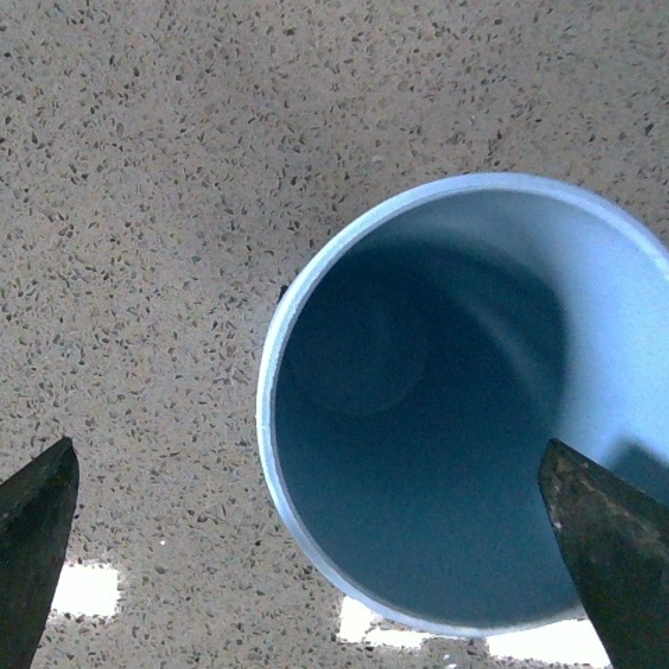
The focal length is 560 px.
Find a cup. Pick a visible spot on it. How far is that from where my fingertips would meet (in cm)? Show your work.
Where the fingertips would meet: pixel (301, 459), depth ≈ 10.2 cm
Cup: pixel (487, 317), depth ≈ 15.6 cm
Ahead = object depth − fingertip depth = 15.6 − 10.2 = 5.4 cm
Right of the fingertips ≈ 5.7 cm
Down from the fingertips ≈ -2.9 cm
Straight-line distance = √(ahead² + right² + down²) = √(5.4² + 5.7² + (-2.9)²) = 8.4 cm
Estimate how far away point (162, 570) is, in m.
0.199
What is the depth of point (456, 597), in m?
0.099
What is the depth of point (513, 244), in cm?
11.8
